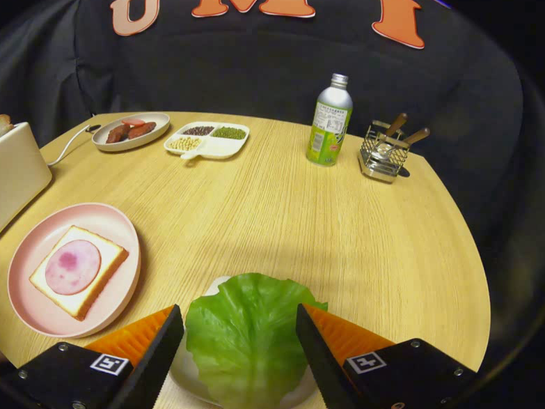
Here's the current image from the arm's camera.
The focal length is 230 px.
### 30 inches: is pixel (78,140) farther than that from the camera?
No

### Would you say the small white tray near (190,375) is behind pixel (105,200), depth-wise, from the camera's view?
No

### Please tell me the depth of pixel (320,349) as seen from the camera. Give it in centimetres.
8.8 centimetres, roughly.

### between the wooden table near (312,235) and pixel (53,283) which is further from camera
The more distant is the wooden table near (312,235).

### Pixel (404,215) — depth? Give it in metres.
It's 0.333 metres away.

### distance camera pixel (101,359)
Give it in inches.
The camera is 1.9 inches from pixel (101,359).

